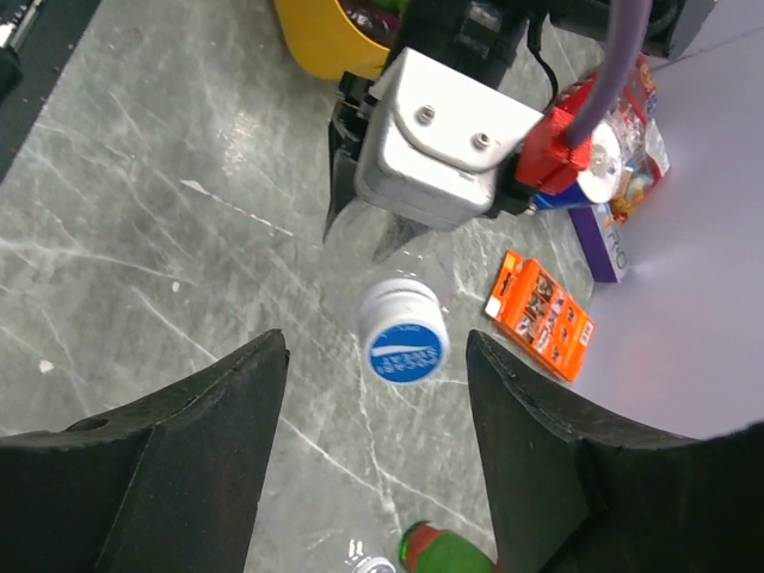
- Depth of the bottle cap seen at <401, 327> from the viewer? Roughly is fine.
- 152 mm
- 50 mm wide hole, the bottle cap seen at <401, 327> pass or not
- Yes
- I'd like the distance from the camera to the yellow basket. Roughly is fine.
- 392 mm
